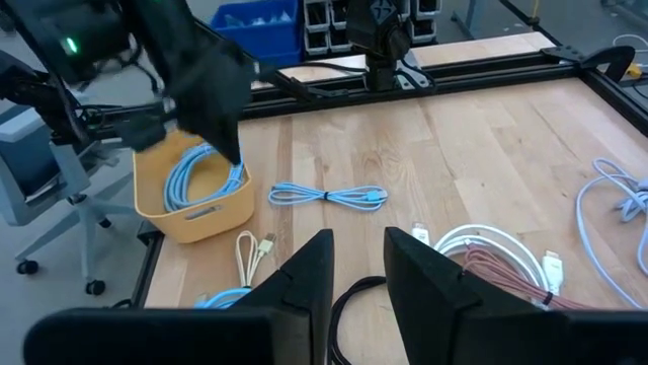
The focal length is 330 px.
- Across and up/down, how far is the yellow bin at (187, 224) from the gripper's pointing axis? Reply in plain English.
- It's 183 mm to the left and 134 mm down in the gripper's frame.
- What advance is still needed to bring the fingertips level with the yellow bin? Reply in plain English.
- Looks like 268 mm.
